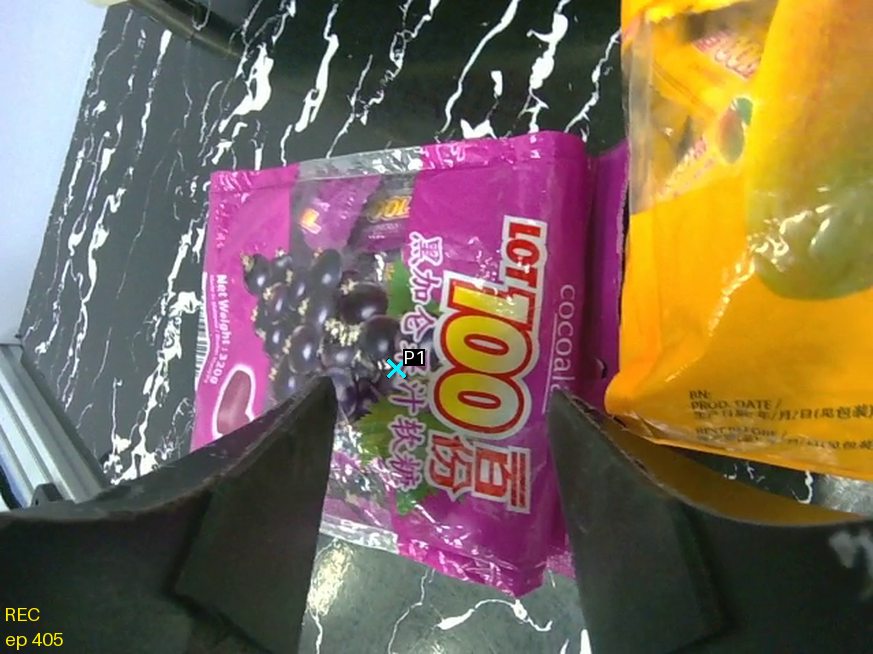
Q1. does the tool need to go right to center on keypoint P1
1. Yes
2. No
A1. 2

